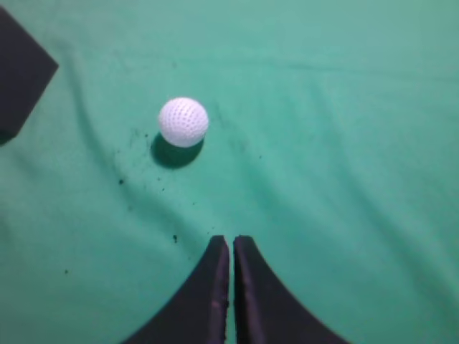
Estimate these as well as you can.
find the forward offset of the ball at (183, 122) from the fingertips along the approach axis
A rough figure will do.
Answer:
6 in
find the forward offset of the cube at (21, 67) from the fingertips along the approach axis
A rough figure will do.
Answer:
8 in
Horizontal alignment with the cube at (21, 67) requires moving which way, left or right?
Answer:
Left
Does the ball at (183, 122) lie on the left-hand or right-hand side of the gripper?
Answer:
Left
